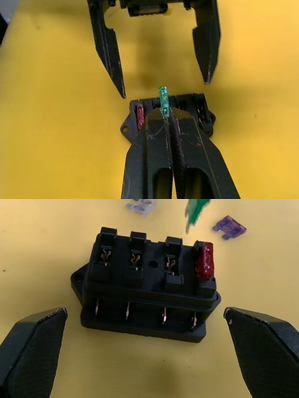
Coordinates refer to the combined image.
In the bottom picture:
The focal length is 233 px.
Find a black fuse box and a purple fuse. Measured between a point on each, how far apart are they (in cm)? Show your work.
Black fuse box: pixel (148, 282), depth ~ 11.3 cm
Purple fuse: pixel (229, 226), depth ~ 17.8 cm
Offset across the image ~ 8.5 cm
Depth offset = 17.8 - 11.3 = 6.5 cm
Distance = sqrt(offset across the image**2 + depth offset**2) = sqrt(8.5**2 + 6.5**2) = 10.7 cm
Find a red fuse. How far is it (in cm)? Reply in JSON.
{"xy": [204, 261], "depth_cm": 11.4}
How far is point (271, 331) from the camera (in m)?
0.071
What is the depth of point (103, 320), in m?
0.120
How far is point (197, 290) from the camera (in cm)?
10.9
